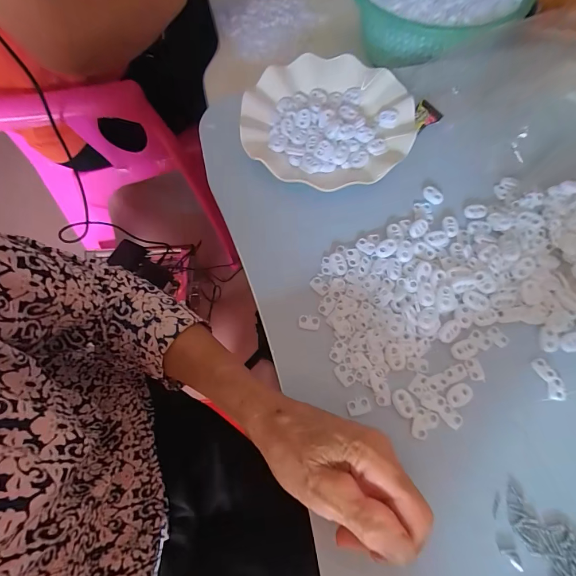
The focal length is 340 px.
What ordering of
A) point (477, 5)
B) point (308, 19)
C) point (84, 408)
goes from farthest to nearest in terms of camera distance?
point (308, 19)
point (477, 5)
point (84, 408)

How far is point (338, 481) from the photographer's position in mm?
190

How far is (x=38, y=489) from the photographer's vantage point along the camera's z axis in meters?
0.19

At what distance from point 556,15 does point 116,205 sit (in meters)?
1.42

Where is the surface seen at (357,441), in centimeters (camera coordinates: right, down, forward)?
(4.1, 9.1, 20.0)

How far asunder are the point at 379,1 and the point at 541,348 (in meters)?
0.48

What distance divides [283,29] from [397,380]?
0.62 meters

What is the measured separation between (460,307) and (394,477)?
166mm

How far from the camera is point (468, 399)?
26.7cm

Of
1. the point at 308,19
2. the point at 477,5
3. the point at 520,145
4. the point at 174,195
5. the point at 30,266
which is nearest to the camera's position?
the point at 30,266

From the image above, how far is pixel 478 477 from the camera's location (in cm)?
24.8

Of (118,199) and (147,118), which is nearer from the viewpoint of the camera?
(147,118)

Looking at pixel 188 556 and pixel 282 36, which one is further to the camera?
pixel 282 36

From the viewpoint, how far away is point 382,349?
281 mm

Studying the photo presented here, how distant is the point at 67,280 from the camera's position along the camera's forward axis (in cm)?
26.2

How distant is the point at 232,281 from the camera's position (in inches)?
44.62

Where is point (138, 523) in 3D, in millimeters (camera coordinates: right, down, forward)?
(-139, 219, 312)

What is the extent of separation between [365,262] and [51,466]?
0.910 ft

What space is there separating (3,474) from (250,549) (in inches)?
10.64

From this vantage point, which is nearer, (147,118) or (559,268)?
(559,268)

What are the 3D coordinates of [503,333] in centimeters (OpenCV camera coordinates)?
(18.6, 3.9, 29.0)

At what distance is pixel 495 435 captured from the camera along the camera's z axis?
0.26 metres

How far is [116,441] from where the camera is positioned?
314 mm
